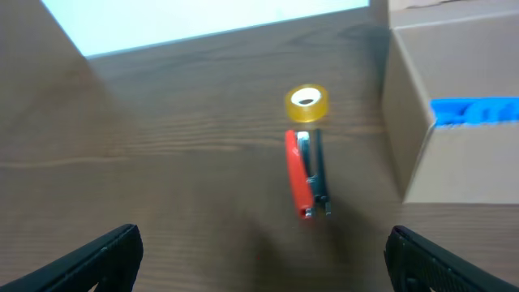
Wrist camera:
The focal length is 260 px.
Input: Quick check: fingertips to the yellow tape roll at 306,97, along the approach axis, how far, in m? Roughly is fine. Leave out the unit.
Output: 0.27
Input: Figure out whether the yellow tape roll at 306,97 lies left or right of the hand.
Output: right
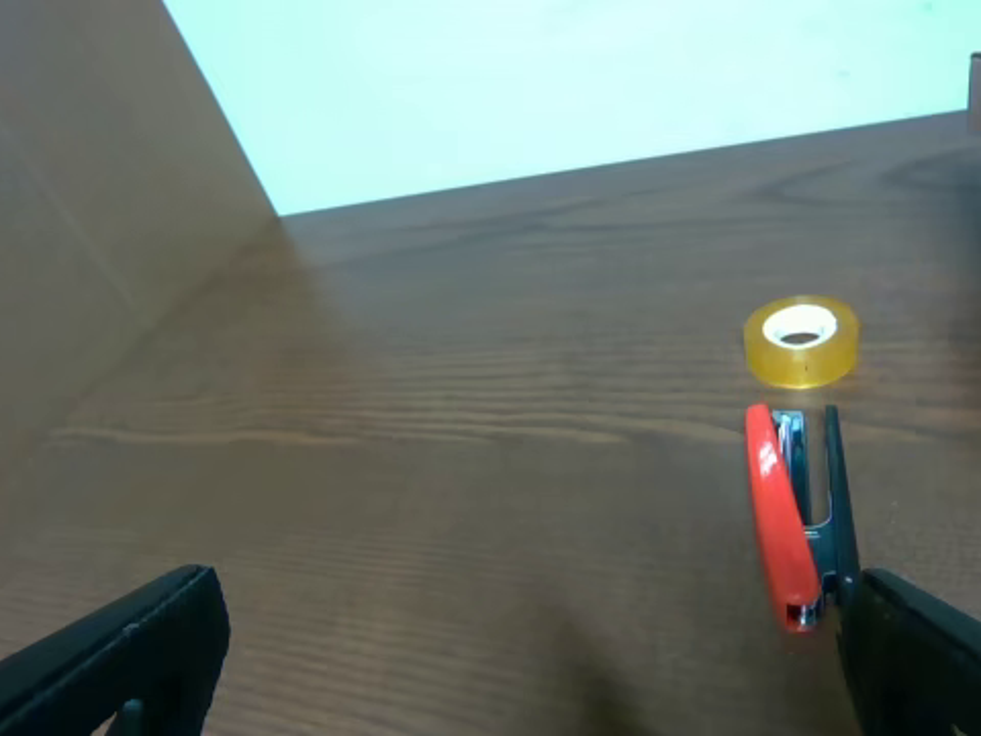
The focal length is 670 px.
Input: Quick check: fingertips to the tape roll at 802,330, along the approach axis, how far, in m? Roughly is fine. Leave out the unit.
Output: 0.25
Input: Figure out whether the tape roll at 802,330 lies left or right of the hand.
Output: right
